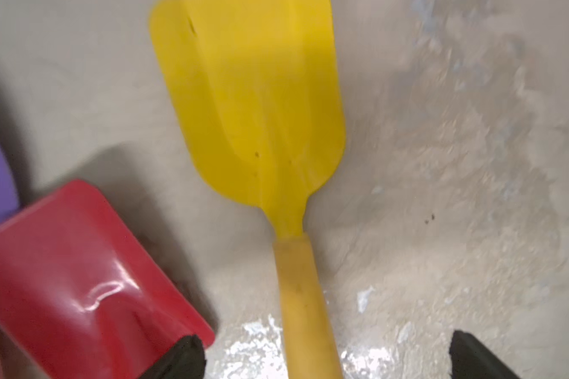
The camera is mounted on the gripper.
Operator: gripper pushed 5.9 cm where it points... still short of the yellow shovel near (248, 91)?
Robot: yes
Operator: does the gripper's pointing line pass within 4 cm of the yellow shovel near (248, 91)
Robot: no
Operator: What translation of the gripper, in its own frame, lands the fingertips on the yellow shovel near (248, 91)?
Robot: 3.8 cm left, then 6.5 cm up, then 8.1 cm forward
